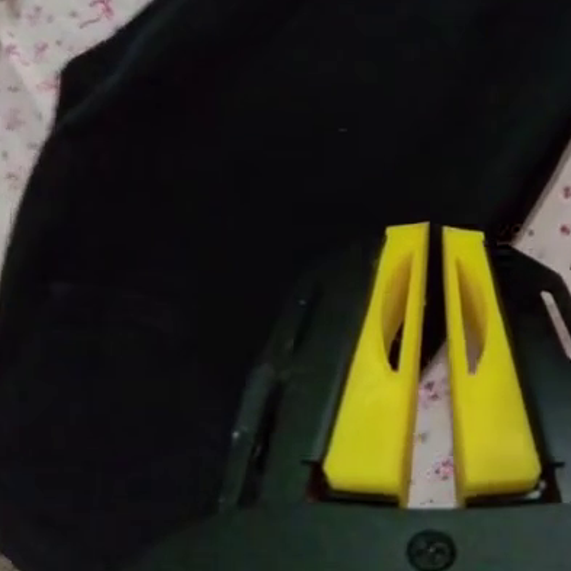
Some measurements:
[request] Is the point at (368, 112) nearer to the camera than the point at (221, 403), or the other way round? Answer in a sentence.
[reply] The point at (368, 112) is in front.
[request] Where along the depth axis is the point at (218, 365), counting from the camera? Measure in centimetres. Round it. Answer in a sentence.
[reply] The point at (218, 365) sits about 29 cm away.
[request] i need the depth for the point at (143, 157)
Measure in centimetres. Round it. Answer in a sentence.
[reply] The point at (143, 157) sits about 28 cm away.
[request] I'd like the distance from the camera to the point at (560, 239). Measure in centimetres. Round it. Tell me briefly.
[reply] Somewhere near 25 cm.
[request] what is distance of the point at (435, 414) to the camera
Measure in centimetres. Round it. Answer in a sentence.
[reply] I'd estimate 28 cm.
[request] Depth to the point at (217, 459), please. Measure in centimetres. Round it. Answer in a sentence.
[reply] It's roughly 29 cm from the lens.
[request] Measure how far the point at (217, 459) and the point at (218, 365) are from each other. Measure in centimetres. Round it. Tell me briefly.
[reply] Roughly 7 cm in a straight line.
